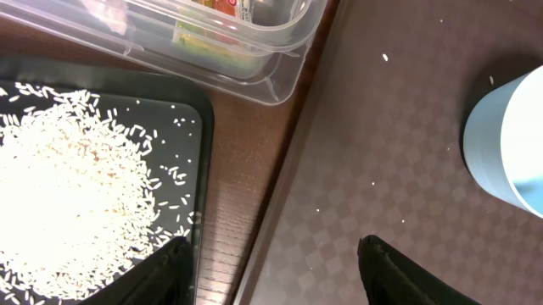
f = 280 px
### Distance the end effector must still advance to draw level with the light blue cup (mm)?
Approximately 112mm

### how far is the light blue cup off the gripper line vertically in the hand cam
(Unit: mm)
Up 4mm

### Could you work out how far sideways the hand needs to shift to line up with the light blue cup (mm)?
Right 164mm

